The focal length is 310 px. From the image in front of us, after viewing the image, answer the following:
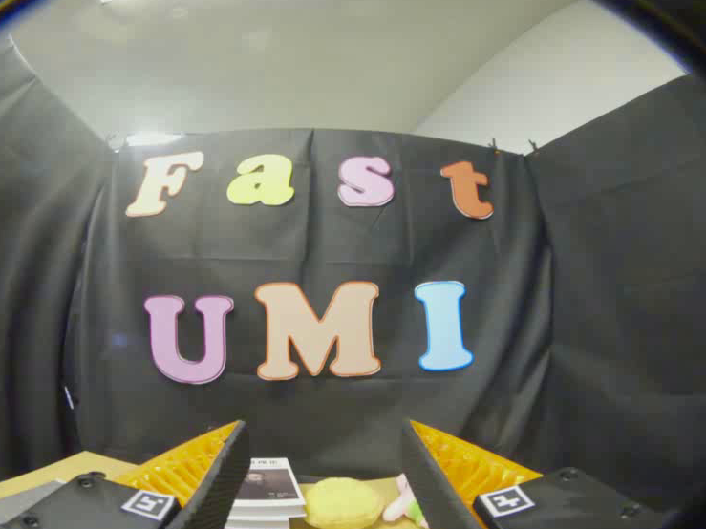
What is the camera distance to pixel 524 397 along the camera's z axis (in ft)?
2.76

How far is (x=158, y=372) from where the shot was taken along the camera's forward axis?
0.78 meters

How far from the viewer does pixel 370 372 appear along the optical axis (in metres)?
0.86

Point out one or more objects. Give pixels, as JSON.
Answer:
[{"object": "grey sheet", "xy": [15, 501]}]

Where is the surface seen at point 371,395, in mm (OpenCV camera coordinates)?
(58, 436, 839)

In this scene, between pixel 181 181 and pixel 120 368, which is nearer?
pixel 120 368

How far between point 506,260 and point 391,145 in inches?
25.63

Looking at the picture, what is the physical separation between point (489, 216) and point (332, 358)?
0.80 meters

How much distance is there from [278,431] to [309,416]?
0.357 ft

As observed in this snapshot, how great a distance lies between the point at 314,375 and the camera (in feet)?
2.78

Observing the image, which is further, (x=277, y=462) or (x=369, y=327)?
(x=369, y=327)

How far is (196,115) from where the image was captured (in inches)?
50.13

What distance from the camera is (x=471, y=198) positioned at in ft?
3.58

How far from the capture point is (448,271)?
983mm

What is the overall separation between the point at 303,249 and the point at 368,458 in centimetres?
76.4

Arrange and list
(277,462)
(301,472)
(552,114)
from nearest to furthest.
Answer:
(277,462), (301,472), (552,114)

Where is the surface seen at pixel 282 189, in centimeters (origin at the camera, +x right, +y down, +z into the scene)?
(-23.6, -30.0, 103.2)

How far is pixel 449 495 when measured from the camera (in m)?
0.07
